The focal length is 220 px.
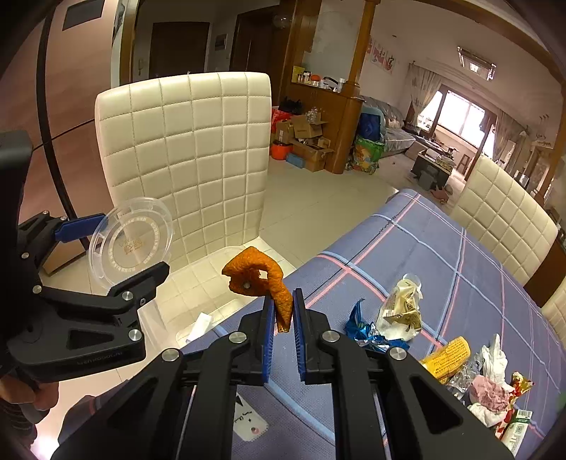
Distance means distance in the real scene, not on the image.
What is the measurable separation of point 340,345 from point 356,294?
0.182m

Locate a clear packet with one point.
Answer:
[399, 308]

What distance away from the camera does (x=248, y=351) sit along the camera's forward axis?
0.072 meters

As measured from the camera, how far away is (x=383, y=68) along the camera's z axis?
2.924 meters

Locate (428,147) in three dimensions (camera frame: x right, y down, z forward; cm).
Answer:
(307.8, -197.0, 352.7)

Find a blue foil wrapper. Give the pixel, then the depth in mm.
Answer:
[364,325], 178 mm

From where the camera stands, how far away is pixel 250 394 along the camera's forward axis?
0.484ft

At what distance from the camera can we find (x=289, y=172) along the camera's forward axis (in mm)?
2086

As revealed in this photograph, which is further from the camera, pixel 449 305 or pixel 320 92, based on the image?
pixel 320 92

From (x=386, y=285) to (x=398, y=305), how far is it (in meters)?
0.051

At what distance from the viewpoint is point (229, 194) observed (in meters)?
0.525

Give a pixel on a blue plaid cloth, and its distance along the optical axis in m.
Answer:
(442,248), 0.335 m

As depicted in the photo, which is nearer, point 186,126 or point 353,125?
point 186,126

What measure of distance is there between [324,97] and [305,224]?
4.656ft

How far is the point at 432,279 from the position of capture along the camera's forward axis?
0.273 metres

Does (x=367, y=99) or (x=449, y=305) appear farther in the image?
(x=367, y=99)

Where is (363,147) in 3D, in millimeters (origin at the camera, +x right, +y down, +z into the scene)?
(931, -1081, 2238)

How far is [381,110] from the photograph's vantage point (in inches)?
135.56

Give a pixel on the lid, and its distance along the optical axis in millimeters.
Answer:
[131, 244], 154 millimeters

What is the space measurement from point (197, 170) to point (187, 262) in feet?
0.877

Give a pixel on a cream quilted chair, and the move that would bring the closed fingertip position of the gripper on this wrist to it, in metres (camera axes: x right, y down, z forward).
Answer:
(184, 142), offset (-0.197, -0.234, 0.243)

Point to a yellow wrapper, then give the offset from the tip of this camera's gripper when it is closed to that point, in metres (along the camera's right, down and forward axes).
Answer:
(448, 357), offset (0.175, 0.087, 0.027)

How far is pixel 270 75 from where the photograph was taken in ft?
6.777
